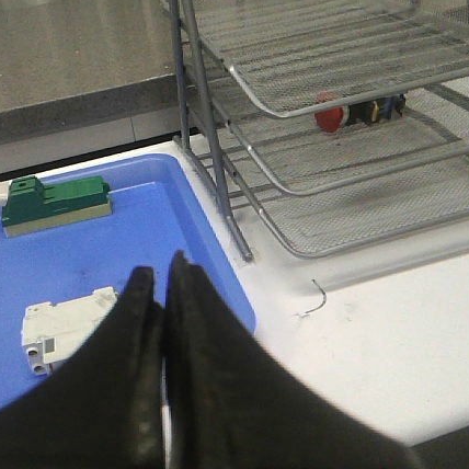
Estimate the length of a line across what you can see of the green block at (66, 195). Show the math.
Physical span: about 11.7 cm
Opposite edges: (2, 210), (108, 186)
Apparent span = sqrt((108 - 2)^2 + (210 - 186)^2) = 109 px
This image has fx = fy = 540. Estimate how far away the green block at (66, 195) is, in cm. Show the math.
Distance from the camera = focal length * physical span / apparent span = 540 * 11.7 / 109 = 58.0 cm
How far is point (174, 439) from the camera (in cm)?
9.1
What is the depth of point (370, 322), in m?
0.426
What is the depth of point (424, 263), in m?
0.473
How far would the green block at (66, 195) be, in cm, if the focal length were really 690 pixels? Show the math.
Distance from the camera = focal length * physical span / apparent span = 690 * 11.7 / 109 = 74.1 cm
